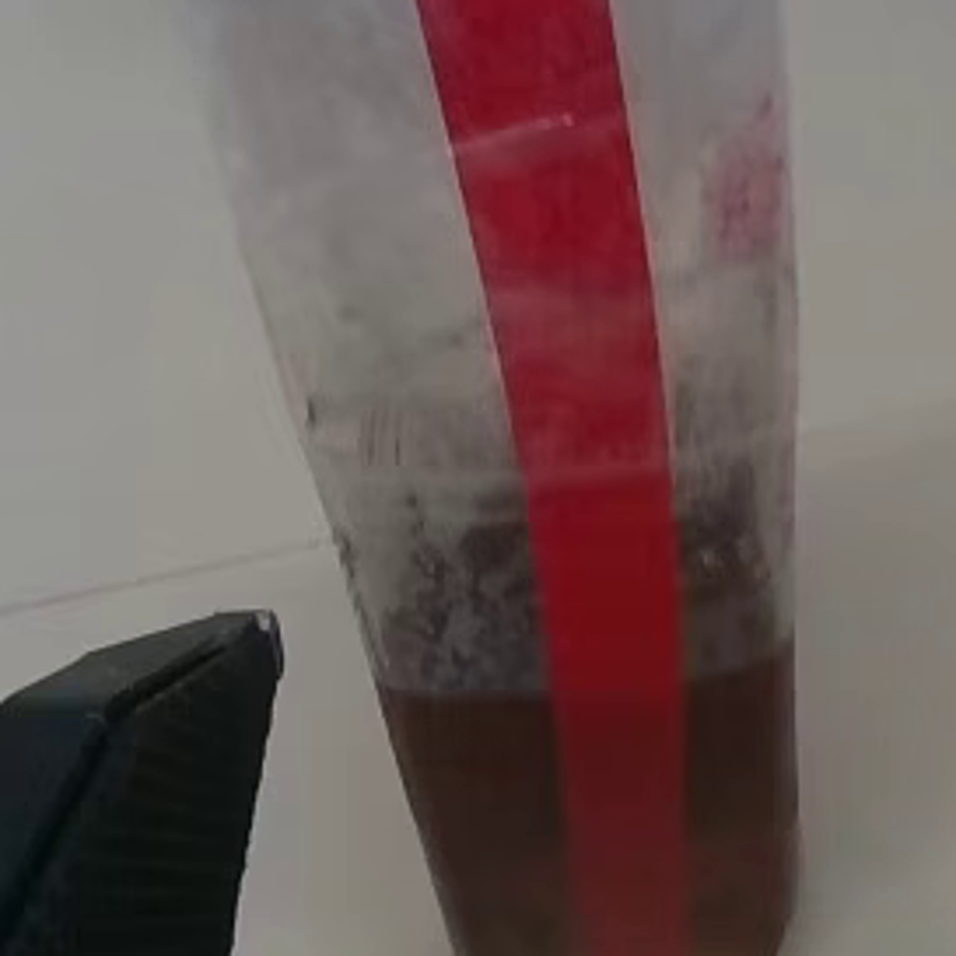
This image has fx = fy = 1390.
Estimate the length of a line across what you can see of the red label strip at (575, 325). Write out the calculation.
Real size ≈ 1.3 cm
Endpoints: (493, 341), (652, 311)
Size in the image = √((652 - 493)² + (341 - 311)²) = 162 px
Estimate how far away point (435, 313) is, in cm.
11.2
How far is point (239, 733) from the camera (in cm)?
9.6
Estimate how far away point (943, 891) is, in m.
0.17
